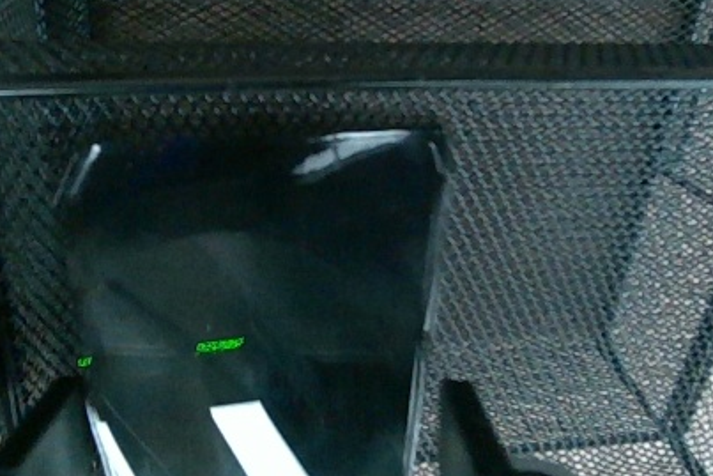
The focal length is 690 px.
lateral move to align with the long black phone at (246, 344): 0.4 centimetres to the left
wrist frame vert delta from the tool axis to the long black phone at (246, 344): 1.8 centimetres up
